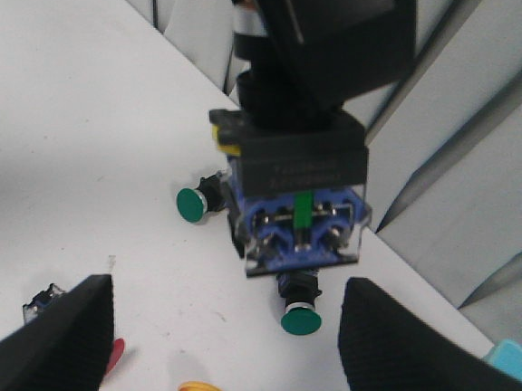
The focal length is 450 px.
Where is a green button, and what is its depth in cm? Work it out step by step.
Location: (301, 321)
Edges: (281, 321), (321, 321)
Apparent size = 321 - 281 = 40 px
Real size ~ 3.8 cm
Distance = focal length * real size / apparent size = 450 * 3.8 / 40 = 42.8 cm
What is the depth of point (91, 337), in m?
0.10
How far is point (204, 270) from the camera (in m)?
0.46
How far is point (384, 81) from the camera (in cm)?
9.8
